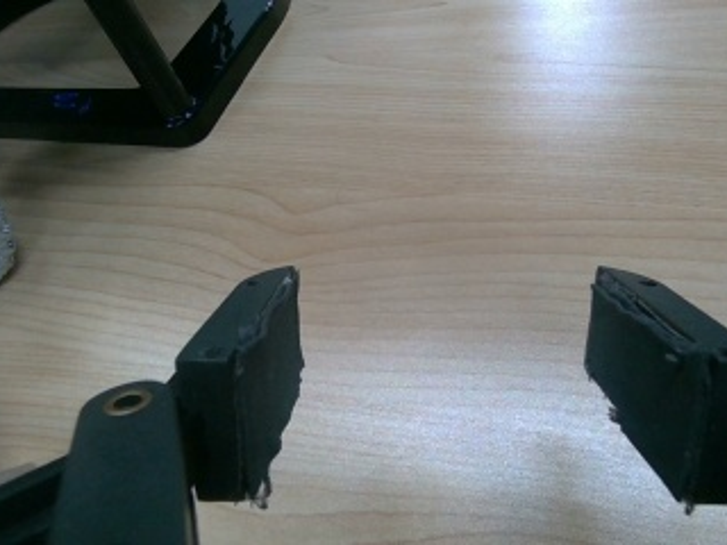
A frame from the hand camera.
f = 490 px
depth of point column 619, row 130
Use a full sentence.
From the lens, point column 619, row 130 is about 200 millimeters away.

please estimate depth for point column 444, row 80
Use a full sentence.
The depth of point column 444, row 80 is 240 millimeters.

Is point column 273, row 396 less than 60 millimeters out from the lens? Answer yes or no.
no

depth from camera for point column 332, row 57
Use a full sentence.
The estimated depth of point column 332, row 57 from the camera is 270 millimeters.

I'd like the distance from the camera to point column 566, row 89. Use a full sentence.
In this image, the depth of point column 566, row 89 is roughly 219 millimeters.

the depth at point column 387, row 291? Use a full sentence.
Judging by eye, point column 387, row 291 is 181 millimeters from the camera.

